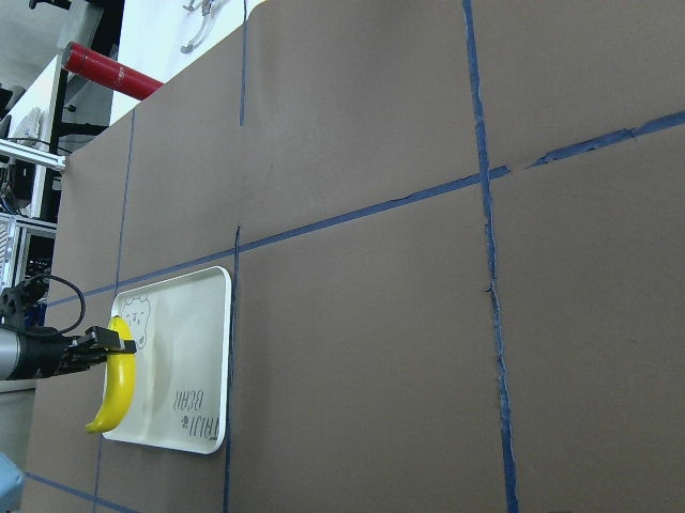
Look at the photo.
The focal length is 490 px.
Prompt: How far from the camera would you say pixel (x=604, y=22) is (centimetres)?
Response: About 42.7 cm.

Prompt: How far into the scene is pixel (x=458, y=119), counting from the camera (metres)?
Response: About 0.511 m.

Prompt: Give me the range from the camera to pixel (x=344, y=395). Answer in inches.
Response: About 21.6 in.

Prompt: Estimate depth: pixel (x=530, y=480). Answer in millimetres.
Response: About 403 mm.

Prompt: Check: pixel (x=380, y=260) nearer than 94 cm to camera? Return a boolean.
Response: True

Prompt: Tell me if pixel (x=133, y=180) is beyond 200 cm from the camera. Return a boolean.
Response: False

